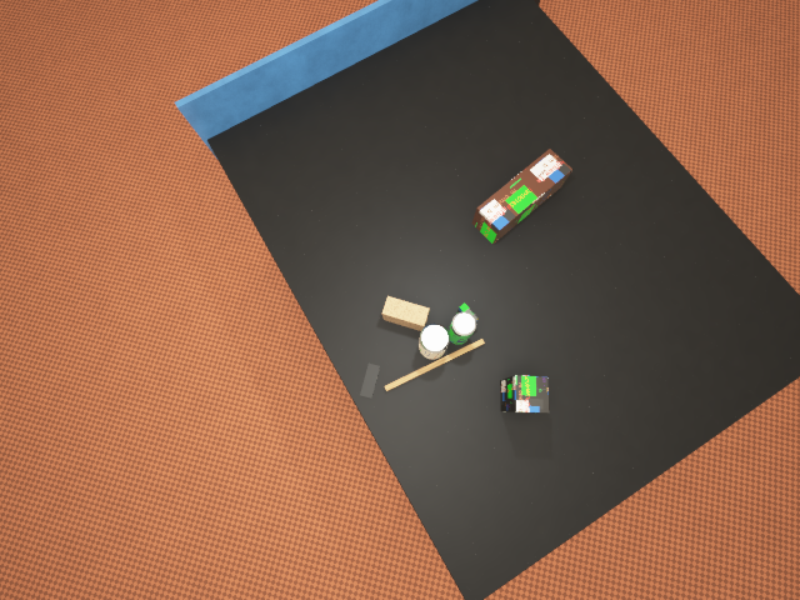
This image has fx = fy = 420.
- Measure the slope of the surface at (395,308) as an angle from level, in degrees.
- 0 deg.
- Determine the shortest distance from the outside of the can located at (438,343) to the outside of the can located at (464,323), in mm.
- 11 mm.
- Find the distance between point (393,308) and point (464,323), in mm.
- 176 mm.
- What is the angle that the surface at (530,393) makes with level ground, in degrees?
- 0 deg.
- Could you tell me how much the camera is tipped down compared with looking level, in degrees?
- 75 deg.
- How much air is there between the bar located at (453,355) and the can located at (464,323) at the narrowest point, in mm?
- 10 mm.
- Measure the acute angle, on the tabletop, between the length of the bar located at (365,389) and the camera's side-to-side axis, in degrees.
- 76 deg.
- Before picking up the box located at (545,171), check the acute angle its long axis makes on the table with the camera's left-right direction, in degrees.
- 40 deg.
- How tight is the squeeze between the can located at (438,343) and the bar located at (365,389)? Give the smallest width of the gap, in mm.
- 103 mm.
